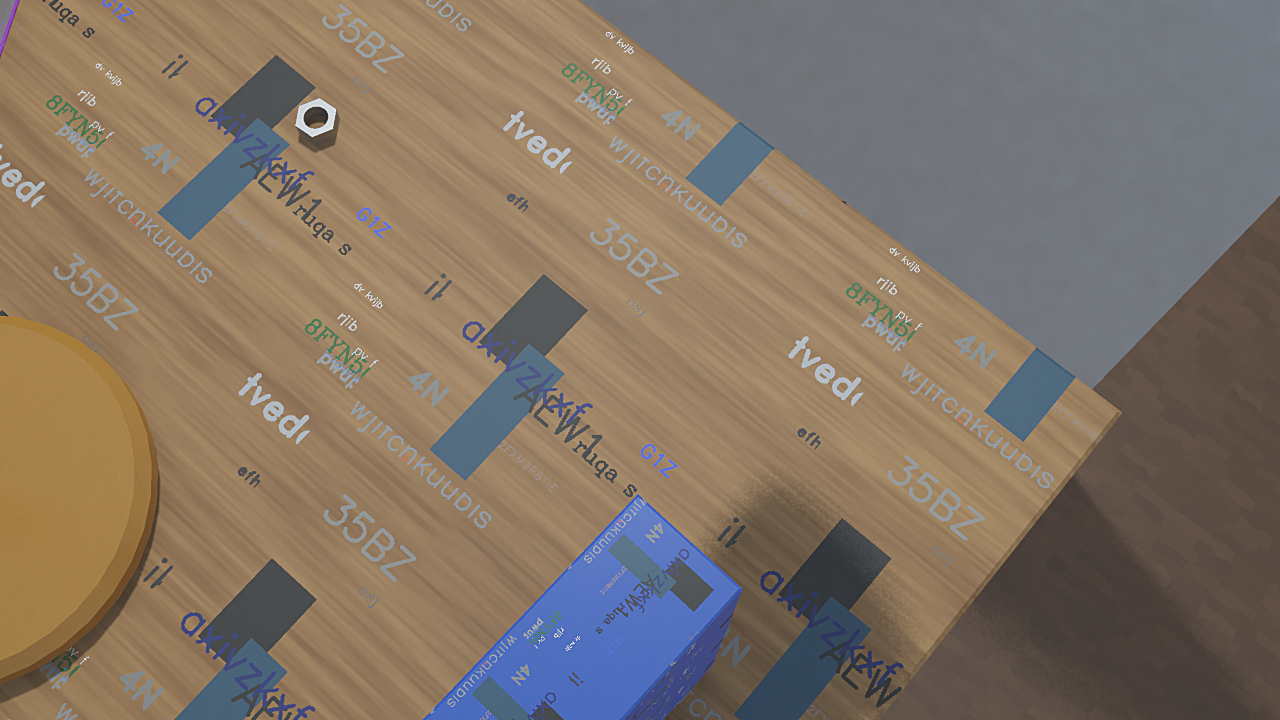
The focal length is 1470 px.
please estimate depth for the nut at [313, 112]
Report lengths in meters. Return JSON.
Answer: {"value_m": 0.633}
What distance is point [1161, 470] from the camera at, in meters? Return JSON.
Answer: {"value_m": 1.492}
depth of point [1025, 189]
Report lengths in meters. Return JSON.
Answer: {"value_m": 1.122}
